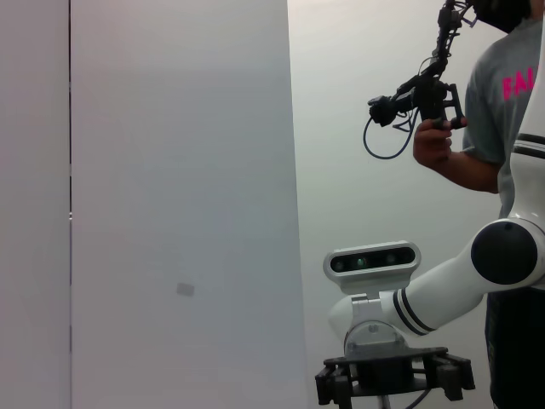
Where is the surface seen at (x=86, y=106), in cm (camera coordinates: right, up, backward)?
(-30.5, 17.1, -88.4)

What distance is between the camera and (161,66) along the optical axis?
0.901 meters

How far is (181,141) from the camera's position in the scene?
2.910 ft

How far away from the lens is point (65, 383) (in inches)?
31.47

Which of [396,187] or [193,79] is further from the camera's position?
[396,187]

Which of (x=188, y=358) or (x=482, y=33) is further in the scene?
(x=482, y=33)

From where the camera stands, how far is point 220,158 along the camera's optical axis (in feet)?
2.907

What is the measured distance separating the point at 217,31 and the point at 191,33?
0.046 metres

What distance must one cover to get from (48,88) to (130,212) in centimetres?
23.2

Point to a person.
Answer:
(502, 112)

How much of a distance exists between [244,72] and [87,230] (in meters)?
0.378

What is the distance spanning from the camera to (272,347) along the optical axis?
0.853 metres

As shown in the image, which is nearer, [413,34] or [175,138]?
[175,138]

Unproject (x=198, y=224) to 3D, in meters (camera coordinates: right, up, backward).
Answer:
(-0.114, -0.029, -0.872)

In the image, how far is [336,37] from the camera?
210.4 centimetres

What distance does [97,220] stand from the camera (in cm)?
86.0

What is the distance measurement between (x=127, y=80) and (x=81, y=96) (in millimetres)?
81

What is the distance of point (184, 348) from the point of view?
0.847 m
